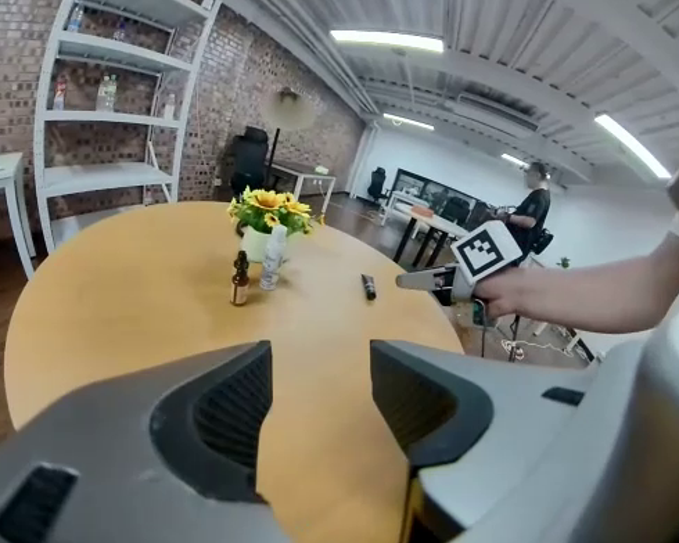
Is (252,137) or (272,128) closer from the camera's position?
(252,137)

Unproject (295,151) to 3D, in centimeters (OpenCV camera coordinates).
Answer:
(-76.8, -213.3, 328.1)

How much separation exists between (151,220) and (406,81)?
4.660 m

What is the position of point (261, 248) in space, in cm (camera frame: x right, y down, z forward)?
(-19.0, -5.2, 48.4)

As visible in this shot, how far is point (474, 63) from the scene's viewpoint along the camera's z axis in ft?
5.214

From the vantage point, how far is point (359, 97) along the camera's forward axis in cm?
361.1

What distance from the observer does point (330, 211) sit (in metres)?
4.057

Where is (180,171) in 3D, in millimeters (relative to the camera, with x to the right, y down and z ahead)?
(-1706, -1025, 1705)

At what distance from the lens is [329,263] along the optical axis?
0.625 m

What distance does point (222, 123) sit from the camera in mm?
1813

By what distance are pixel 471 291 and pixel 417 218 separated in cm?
210.9

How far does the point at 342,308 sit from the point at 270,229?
0.252 meters

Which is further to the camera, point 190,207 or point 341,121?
point 341,121

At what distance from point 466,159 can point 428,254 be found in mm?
3081

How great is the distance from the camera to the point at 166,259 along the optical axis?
0.377m

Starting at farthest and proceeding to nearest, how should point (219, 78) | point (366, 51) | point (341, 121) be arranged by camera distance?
point (341, 121), point (366, 51), point (219, 78)

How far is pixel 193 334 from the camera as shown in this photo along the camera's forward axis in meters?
0.284

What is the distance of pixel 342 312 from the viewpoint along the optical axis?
46.4 cm

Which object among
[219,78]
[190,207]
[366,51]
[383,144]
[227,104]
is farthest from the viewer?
[383,144]

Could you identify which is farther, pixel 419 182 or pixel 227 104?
pixel 419 182

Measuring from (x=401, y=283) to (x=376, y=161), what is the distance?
5.745 m

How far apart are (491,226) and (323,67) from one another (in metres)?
4.081

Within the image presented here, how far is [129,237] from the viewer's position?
370 millimetres
